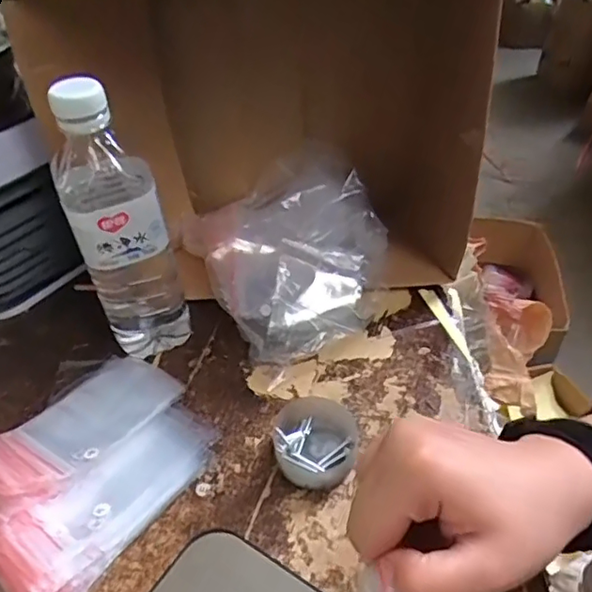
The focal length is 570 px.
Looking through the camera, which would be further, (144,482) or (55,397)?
(55,397)

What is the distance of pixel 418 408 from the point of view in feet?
1.360

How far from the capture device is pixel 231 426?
1.365ft

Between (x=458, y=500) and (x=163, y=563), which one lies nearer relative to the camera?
(x=458, y=500)

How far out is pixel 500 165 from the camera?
2244 mm

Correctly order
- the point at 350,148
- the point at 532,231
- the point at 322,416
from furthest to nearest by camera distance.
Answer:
the point at 532,231 > the point at 350,148 > the point at 322,416

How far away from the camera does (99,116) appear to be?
1.150ft

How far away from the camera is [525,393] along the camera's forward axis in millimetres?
961

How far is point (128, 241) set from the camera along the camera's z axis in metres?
0.387

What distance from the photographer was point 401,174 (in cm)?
59.5

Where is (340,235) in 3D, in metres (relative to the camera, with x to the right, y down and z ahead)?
(0.040, -0.054, 0.502)

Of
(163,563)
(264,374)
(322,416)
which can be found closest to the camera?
(163,563)

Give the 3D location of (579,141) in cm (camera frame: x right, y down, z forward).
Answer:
(110.0, -60.0, 220.3)

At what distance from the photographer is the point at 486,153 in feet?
7.328

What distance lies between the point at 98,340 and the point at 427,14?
0.369 m

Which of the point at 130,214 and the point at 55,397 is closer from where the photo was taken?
the point at 130,214

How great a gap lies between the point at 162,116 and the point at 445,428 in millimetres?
378

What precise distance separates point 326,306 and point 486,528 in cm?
25.4

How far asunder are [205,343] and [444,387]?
19.7 centimetres

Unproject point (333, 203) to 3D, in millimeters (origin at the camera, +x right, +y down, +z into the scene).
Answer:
(34, -84, 515)

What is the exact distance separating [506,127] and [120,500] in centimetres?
223.5

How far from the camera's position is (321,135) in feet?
1.857

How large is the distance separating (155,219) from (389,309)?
213 millimetres
